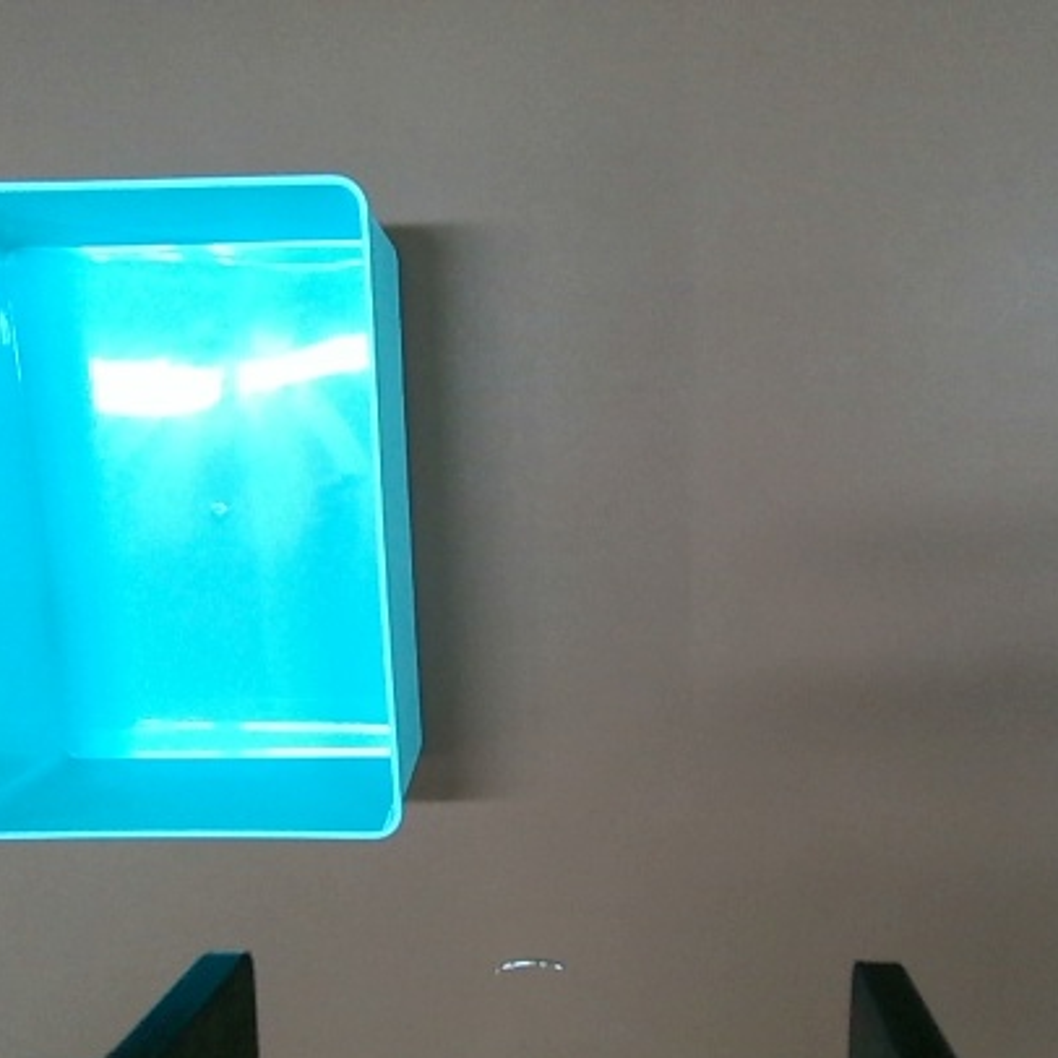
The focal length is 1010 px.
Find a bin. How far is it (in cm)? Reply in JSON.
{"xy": [389, 522], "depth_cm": 51.8}
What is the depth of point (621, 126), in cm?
54.1
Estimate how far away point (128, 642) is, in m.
0.602
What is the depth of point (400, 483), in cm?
55.5
